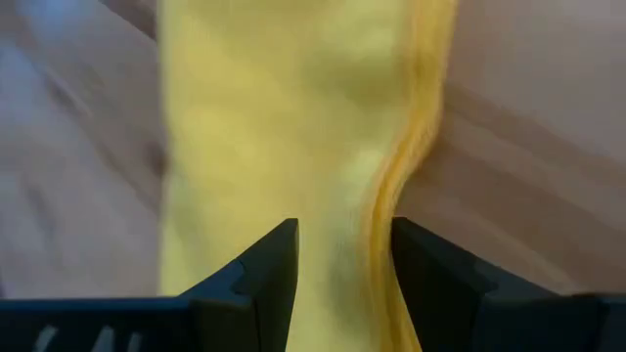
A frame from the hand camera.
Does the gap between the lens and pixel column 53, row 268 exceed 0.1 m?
Yes.
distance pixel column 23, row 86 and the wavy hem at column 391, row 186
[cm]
44.7 cm.
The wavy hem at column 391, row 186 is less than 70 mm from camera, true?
No.
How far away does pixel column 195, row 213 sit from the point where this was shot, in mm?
187 mm.
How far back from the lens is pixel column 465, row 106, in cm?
12.0 cm.
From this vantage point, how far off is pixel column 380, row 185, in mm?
122 mm.
